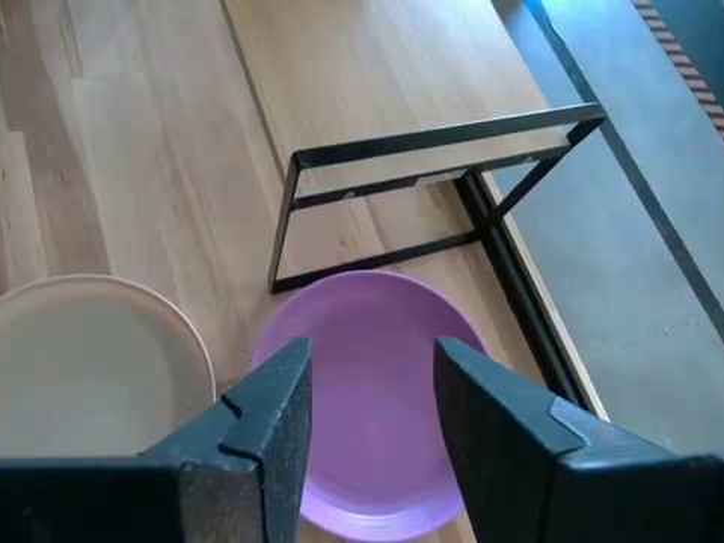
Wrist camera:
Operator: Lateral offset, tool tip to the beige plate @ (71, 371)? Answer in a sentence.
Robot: The lateral offset of the beige plate @ (71, 371) from the gripper fingertips is 19.7 cm left.
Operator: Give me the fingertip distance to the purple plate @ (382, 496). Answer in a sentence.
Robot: The separation between the fingertips and the purple plate @ (382, 496) measures 28.6 cm.
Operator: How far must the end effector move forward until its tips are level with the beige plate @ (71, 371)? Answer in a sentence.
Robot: Along the gripper's pointing direction, the beige plate @ (71, 371) lies ahead of the fingertips by 20.3 cm.
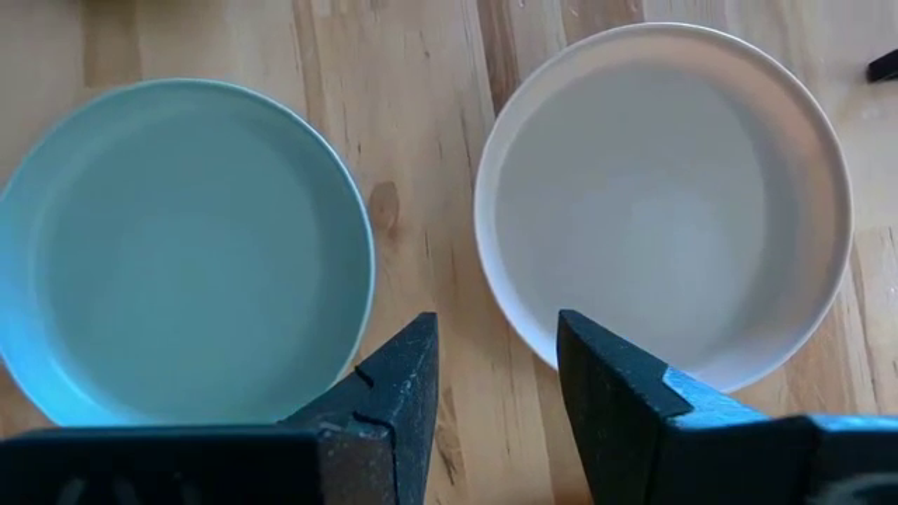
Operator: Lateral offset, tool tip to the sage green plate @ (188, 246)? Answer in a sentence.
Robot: The lateral offset of the sage green plate from the gripper fingertips is 15.1 cm left.
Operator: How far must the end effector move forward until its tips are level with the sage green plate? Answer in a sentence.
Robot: Along the gripper's pointing direction, the sage green plate lies ahead of the fingertips by 12.6 cm.
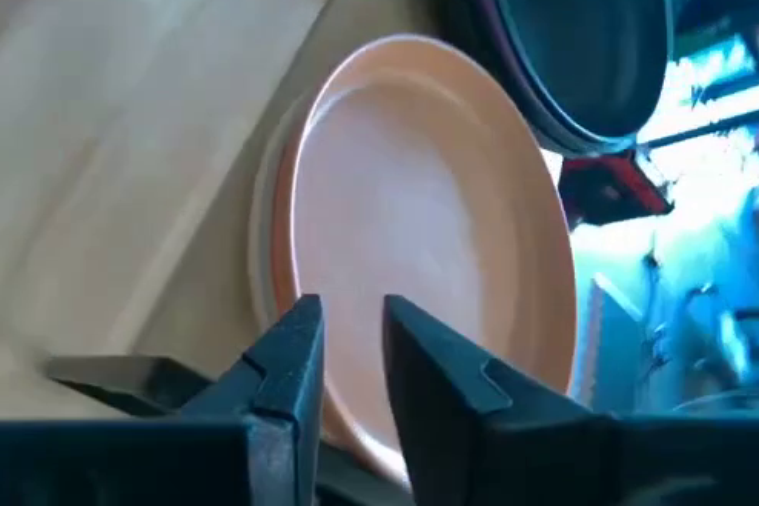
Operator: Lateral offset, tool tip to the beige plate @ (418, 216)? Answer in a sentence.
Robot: The lateral offset of the beige plate @ (418, 216) from the gripper fingertips is 4.1 cm right.
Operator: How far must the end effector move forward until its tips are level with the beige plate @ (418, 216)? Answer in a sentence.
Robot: Along the gripper's pointing direction, the beige plate @ (418, 216) lies ahead of the fingertips by 13.9 cm.
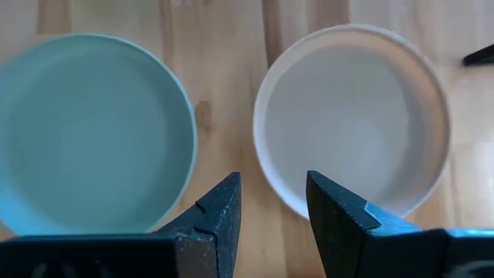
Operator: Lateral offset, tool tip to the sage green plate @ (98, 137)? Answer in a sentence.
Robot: The lateral offset of the sage green plate from the gripper fingertips is 15.2 cm left.
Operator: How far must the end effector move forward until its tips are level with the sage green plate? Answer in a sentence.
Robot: Along the gripper's pointing direction, the sage green plate lies ahead of the fingertips by 11.9 cm.
